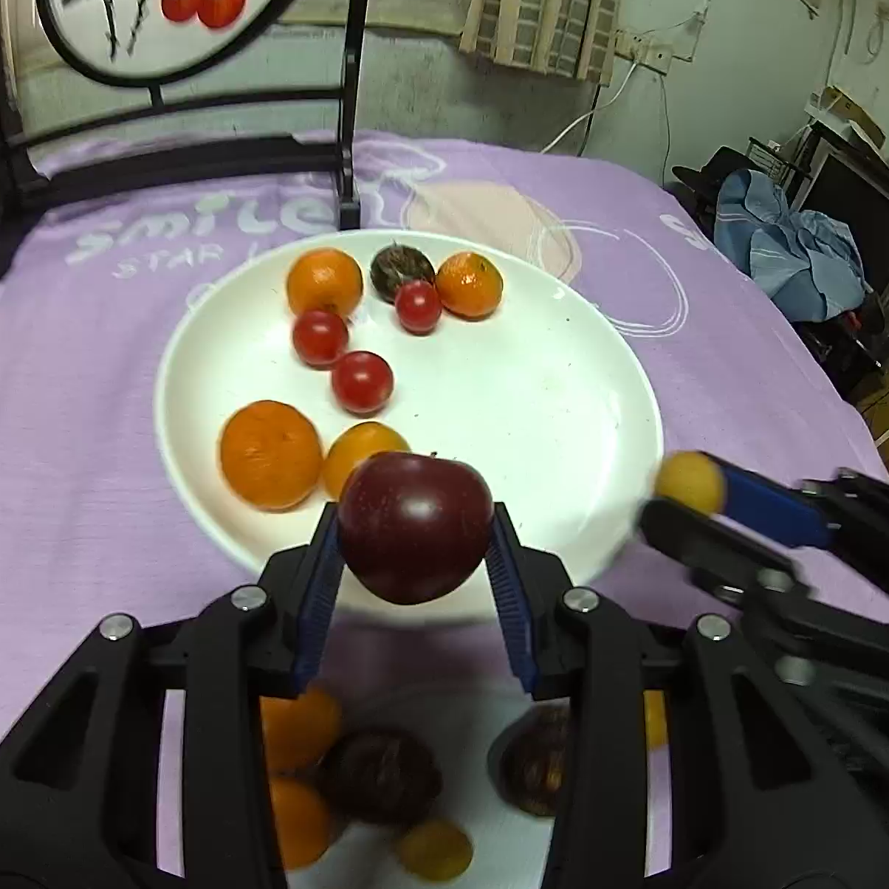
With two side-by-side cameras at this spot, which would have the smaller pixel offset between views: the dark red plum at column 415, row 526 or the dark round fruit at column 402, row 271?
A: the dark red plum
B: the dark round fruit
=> B: the dark round fruit
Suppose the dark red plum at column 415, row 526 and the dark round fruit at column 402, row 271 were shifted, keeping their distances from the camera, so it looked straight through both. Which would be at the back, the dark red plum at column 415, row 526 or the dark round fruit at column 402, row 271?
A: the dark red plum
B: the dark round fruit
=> B: the dark round fruit
